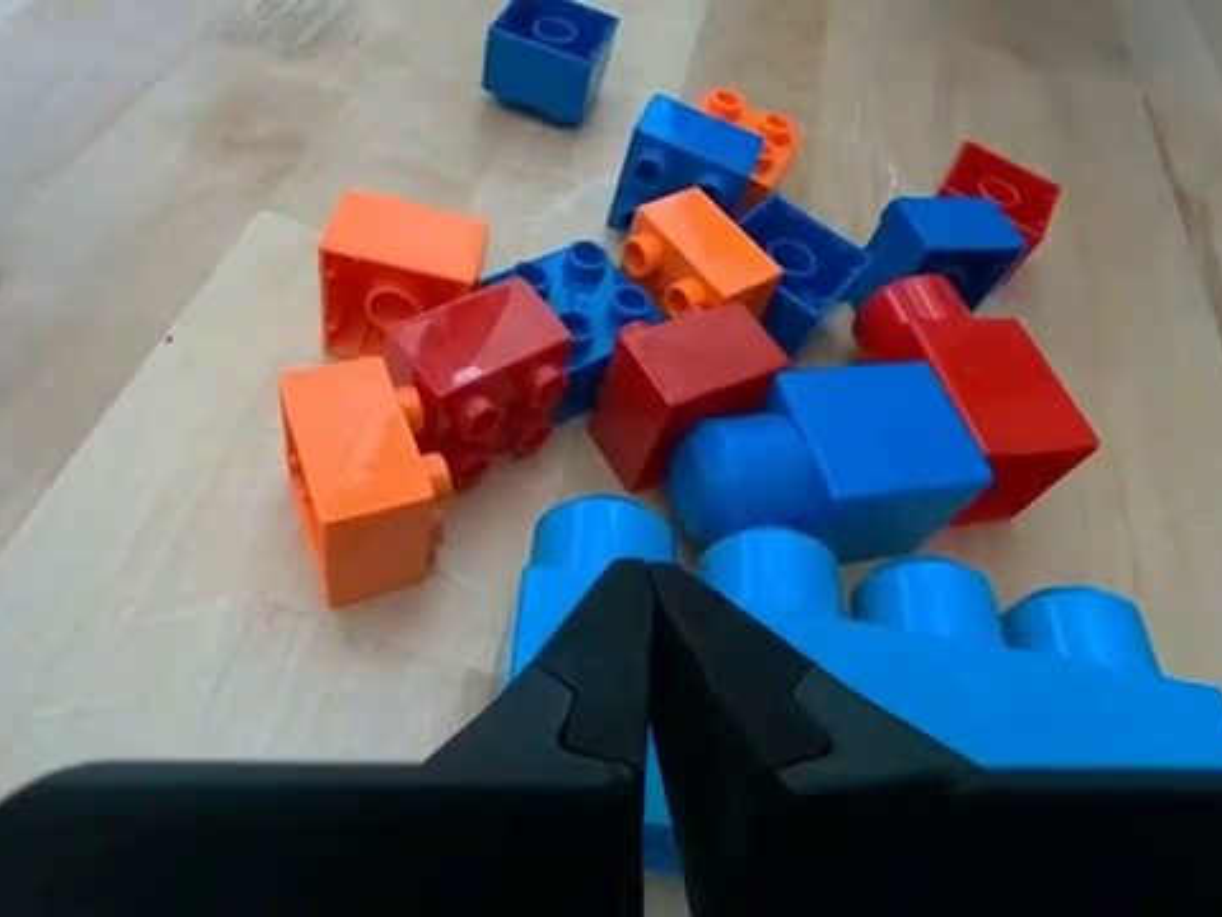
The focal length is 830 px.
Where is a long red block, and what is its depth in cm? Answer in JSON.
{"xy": [915, 327], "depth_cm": 18.7}
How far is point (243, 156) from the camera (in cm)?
21.6
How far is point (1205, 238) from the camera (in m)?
0.292
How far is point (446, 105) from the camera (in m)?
0.245
